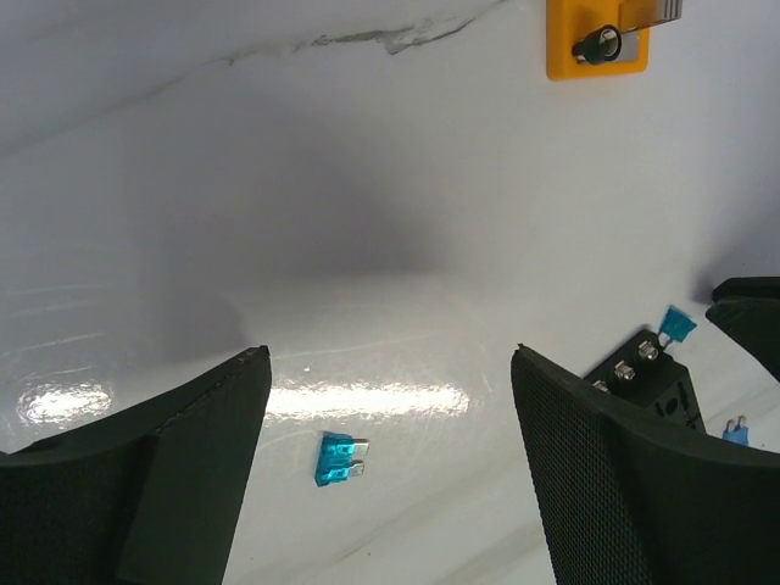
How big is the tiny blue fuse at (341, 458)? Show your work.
Actual size ~ 1.9 cm
Opposite edges: (337, 481), (346, 435)
Size in pixels = sqrt((346 - 337)**2 + (481 - 435)**2) = 47 px
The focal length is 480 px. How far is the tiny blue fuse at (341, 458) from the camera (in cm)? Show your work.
Distance from the camera = focal length * actual size / size in pixels = 480 * 1.9 / 47 = 19.4 cm
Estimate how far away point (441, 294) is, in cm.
18.0
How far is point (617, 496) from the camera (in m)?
0.079
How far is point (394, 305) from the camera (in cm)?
17.4
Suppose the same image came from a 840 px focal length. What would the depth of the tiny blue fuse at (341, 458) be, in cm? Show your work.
Distance from the camera = focal length * actual size / size in pixels = 840 * 1.9 / 47 = 34.0 cm
